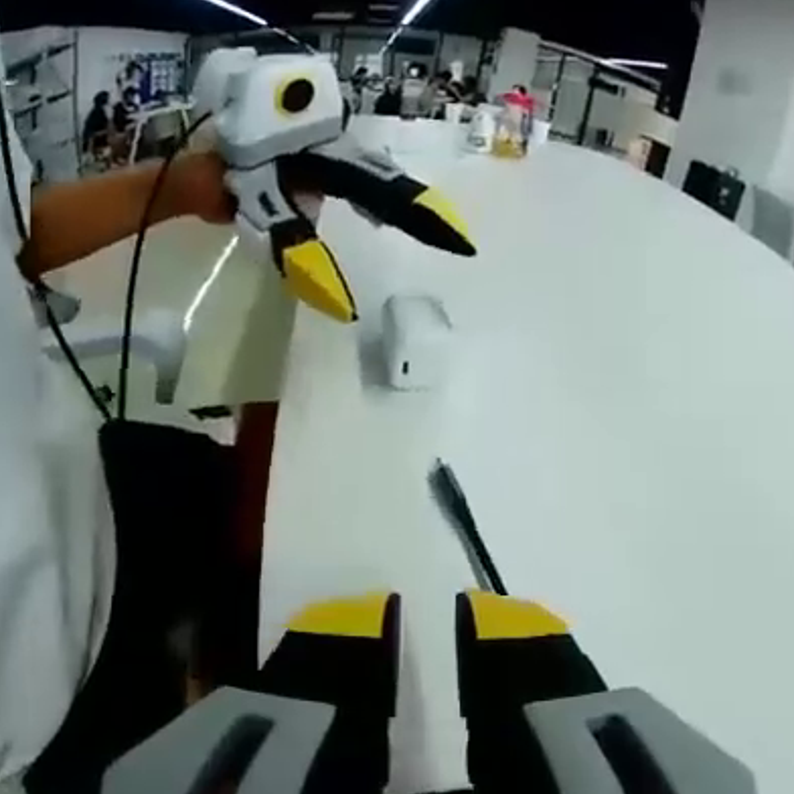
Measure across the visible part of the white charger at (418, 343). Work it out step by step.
True size ≈ 5.1 cm
Opposite edges: (418, 296), (418, 389)
Apparent size = 389 - 296 = 93 px
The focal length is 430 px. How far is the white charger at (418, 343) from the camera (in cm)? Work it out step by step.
Distance = focal length × true size / apparent size = 430 × 5.1 / 93 = 23.6 cm
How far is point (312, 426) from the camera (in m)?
0.210
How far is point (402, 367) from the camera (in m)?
0.225
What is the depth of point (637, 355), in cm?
30.1
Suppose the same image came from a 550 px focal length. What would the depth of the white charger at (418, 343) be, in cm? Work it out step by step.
Distance = focal length × true size / apparent size = 550 × 5.1 / 93 = 30.2 cm
